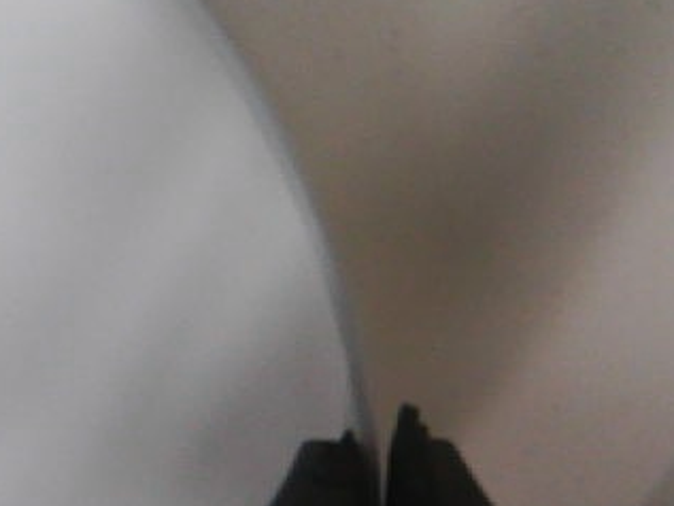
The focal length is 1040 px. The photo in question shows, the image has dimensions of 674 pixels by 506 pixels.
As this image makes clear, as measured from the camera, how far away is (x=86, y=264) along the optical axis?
19.9 centimetres

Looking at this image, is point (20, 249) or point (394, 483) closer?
point (394, 483)

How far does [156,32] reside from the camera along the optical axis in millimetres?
198

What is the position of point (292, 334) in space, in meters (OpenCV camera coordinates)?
(-0.008, 0.014, 0.183)

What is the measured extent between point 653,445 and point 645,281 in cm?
2.8

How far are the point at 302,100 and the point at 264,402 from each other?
0.057 m

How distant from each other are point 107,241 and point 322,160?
0.141 ft

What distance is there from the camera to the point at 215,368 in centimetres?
18.7

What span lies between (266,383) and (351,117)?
0.170 ft

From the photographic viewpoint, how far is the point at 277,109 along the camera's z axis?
0.197 m

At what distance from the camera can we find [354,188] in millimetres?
194

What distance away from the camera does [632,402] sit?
18.0 cm

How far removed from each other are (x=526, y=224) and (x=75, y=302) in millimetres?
85

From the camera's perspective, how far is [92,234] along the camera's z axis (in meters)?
0.199

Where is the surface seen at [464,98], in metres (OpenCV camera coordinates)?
(0.023, -0.028, 0.190)

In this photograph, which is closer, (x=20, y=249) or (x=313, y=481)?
(x=313, y=481)

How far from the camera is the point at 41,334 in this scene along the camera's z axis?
0.200 metres

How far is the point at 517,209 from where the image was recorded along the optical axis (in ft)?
0.612

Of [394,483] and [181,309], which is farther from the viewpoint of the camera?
[181,309]

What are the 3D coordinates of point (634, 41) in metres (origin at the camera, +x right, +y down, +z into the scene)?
(0.053, -0.038, 0.185)
